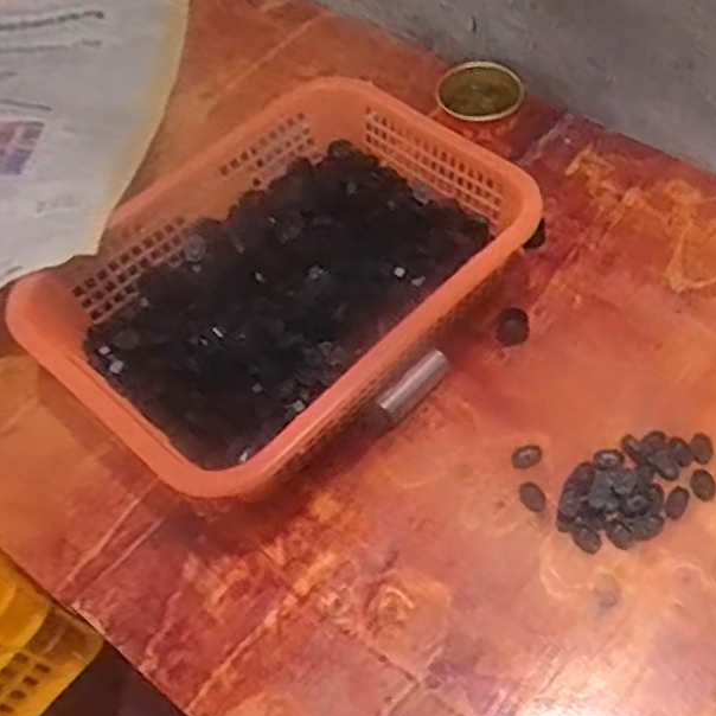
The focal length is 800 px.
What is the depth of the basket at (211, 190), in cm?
62.0
